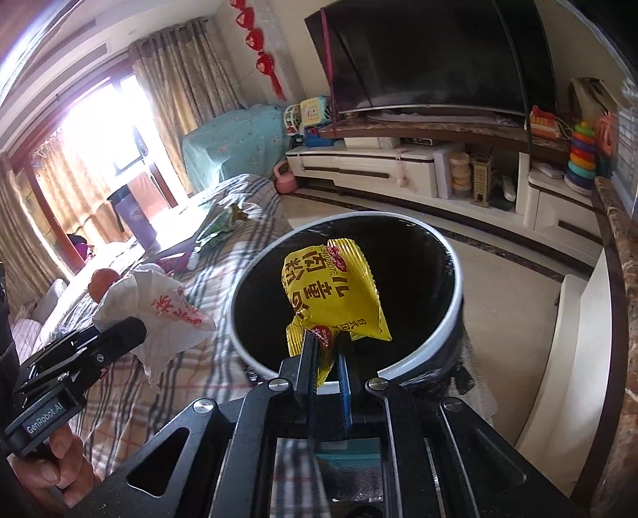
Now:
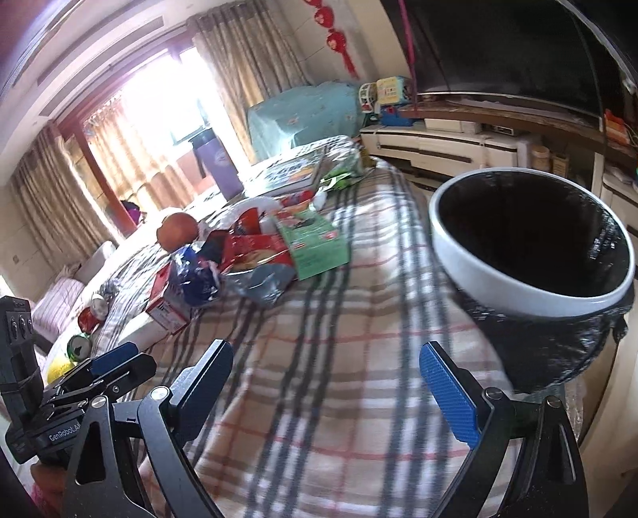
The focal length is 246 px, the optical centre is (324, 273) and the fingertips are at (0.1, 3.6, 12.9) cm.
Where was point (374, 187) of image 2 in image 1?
[233, 246]
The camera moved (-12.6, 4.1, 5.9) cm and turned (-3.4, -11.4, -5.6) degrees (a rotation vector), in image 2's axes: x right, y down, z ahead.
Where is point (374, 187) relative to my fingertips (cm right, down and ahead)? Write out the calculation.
Match in image 1: (233, 246)
Lens distortion: too large to triangulate
Estimated depth ≈ 30.5 cm
Right of the camera ≈ 6.6 cm
Down from the camera ≈ -11.3 cm
From the fingertips = (right, down, depth) − fingertips = (6.6, -11.3, 30.5) − (0.1, 3.6, 12.9) = (6.5, -14.9, 17.6) cm
Between the fingers? no
